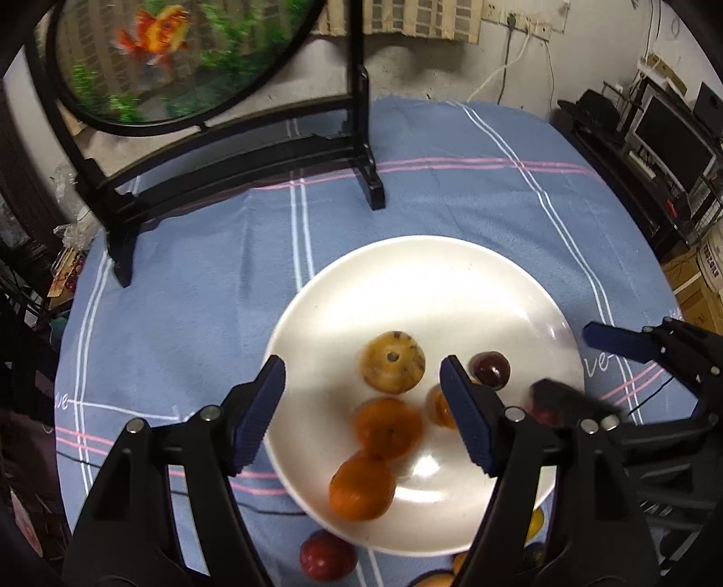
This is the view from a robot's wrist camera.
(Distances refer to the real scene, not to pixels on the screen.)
The direct distance between the point at (x=222, y=427) and the point at (x=277, y=454) works out to 11.0cm.
The point at (x=290, y=136) appears at a camera distance of 38.0cm.
The camera is separated from the point at (x=462, y=87) by 78.4cm.
The distance from the camera to the point at (x=222, y=427) is 6.9cm.
Looking through the camera, the point at (x=280, y=350) is about 19.3cm away.
The photo places the point at (x=277, y=454) at a depth of 15.4cm.
The point at (x=565, y=340) has a depth from the camera of 18.8cm.
